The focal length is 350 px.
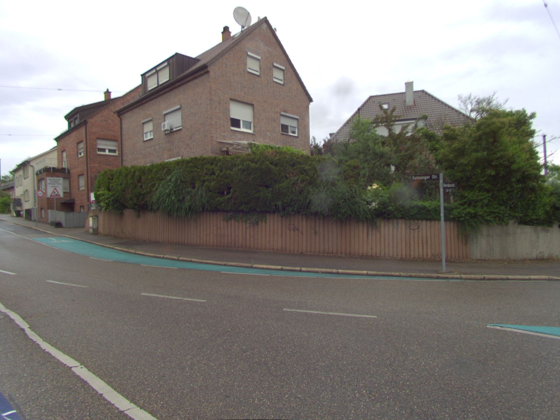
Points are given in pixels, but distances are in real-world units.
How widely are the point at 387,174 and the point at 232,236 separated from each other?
39.4 feet

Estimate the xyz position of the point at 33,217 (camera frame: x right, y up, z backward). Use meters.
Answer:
(-25.75, -0.78, -34.86)

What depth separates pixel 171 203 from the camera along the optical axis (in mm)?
15644

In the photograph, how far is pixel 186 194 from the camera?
1533cm

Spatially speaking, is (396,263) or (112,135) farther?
(112,135)

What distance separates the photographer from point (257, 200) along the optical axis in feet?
47.7

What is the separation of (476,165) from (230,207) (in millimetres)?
10097

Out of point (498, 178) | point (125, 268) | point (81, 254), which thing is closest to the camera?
point (125, 268)

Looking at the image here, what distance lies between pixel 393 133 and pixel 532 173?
11238mm

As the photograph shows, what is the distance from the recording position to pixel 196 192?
15.1 meters

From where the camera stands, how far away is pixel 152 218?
56.5 ft

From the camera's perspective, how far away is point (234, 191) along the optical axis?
1471cm

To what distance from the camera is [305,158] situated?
565 inches

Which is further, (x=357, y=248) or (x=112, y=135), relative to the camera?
(x=112, y=135)

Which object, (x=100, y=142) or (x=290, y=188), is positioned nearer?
(x=290, y=188)

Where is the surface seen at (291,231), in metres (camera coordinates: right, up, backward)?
(0.46, -0.88, -14.69)

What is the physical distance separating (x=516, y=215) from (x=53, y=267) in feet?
57.5

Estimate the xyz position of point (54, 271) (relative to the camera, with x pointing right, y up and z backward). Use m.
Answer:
(-6.21, -1.65, -9.26)

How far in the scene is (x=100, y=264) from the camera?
36.5ft

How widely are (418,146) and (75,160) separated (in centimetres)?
2863

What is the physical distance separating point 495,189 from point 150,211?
15472mm

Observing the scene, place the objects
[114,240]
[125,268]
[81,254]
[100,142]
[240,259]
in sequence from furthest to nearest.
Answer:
[100,142]
[114,240]
[81,254]
[240,259]
[125,268]

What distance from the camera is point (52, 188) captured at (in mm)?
27373
